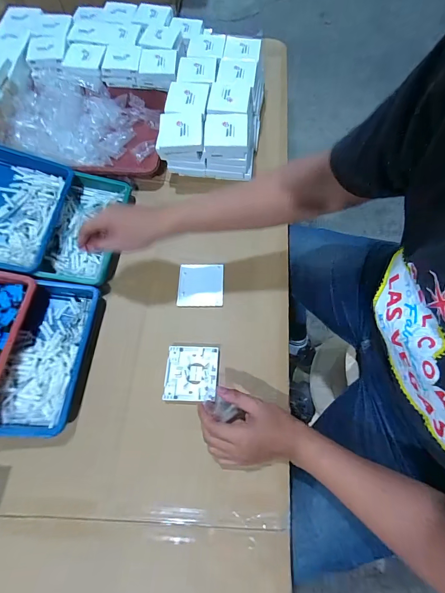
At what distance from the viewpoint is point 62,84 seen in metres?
0.69

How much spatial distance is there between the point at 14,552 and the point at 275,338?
0.48 metres

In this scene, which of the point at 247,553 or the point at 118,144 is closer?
the point at 247,553

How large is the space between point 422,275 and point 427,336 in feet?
0.21

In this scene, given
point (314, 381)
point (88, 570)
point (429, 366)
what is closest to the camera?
point (429, 366)

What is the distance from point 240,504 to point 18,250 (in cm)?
56.1

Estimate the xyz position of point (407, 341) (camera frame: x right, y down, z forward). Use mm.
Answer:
(203, 43, 327)

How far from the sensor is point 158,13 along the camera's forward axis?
2.341ft

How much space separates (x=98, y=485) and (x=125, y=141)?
67.6 centimetres

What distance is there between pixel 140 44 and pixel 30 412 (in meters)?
0.80

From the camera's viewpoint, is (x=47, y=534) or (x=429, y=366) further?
(x=47, y=534)

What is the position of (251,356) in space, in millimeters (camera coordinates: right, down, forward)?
(57, 97, 570)

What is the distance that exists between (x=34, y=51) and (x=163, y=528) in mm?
992

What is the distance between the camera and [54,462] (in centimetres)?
54.0

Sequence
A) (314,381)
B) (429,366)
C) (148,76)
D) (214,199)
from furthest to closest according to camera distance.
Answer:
(314,381)
(148,76)
(214,199)
(429,366)

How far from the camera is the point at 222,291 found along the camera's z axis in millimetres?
597

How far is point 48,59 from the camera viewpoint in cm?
67.6

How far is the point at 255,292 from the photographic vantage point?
0.60 meters

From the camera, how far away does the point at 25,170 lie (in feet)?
2.02

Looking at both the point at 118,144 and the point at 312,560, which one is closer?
the point at 312,560

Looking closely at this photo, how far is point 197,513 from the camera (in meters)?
0.51

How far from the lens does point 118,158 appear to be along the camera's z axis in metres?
0.71

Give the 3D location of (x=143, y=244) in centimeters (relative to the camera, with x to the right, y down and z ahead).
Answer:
(-12.0, -9.1, 48.8)
